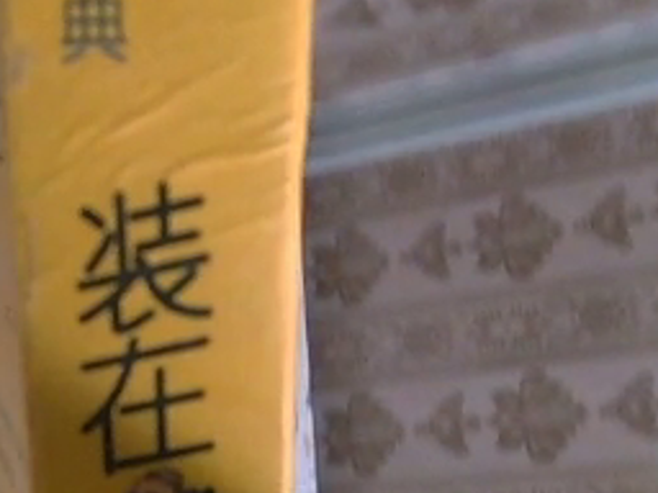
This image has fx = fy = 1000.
- I'd like the distance from the camera to the point at (494, 21).
- 76.9 centimeters
- what is distance of the point at (525, 139) to the camera
- 83.8 centimeters
- The point at (584, 440) closer than 100 centimeters to the lens? Yes or no?
- yes
- Can you tell how far the point at (415, 178) is from the camera?
- 86.2 centimeters
- Where along the depth axis is the point at (394, 106), counting from the camera?
- 85.4 centimeters
